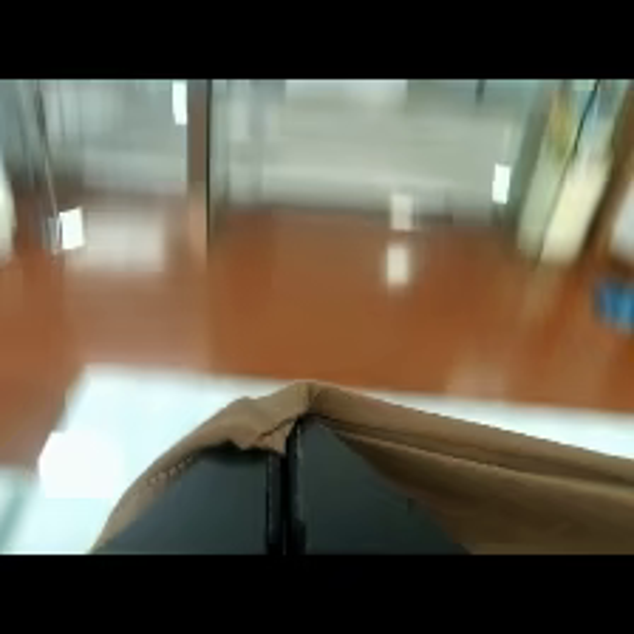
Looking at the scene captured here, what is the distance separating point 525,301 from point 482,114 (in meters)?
0.433

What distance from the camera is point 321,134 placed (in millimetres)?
1405

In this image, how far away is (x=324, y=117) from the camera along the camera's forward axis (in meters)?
1.388

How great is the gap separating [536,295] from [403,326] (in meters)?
0.275

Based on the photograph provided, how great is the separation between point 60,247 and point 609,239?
1061 millimetres

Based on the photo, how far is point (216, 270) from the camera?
3.974 ft

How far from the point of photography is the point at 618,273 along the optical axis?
1283 mm

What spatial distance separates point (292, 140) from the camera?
4.620ft

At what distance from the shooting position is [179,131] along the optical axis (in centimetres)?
140.2

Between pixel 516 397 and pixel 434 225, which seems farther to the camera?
pixel 434 225

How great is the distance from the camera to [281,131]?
1.398 meters

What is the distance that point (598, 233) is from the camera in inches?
54.02

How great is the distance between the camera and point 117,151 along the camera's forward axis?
1.432m

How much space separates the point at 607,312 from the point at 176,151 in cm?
89.5

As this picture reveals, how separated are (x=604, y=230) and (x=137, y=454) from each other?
1.028 m

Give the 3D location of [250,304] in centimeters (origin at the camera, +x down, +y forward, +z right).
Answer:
(-4.0, 113.2, -7.5)

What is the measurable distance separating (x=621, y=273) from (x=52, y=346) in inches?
40.25

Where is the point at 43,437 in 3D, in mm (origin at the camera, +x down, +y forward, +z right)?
(137, 853, -316)

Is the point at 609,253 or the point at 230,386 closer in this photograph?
the point at 230,386

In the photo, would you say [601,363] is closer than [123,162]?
Yes

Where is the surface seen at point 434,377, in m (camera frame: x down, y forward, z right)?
(0.074, 1.010, 0.206)
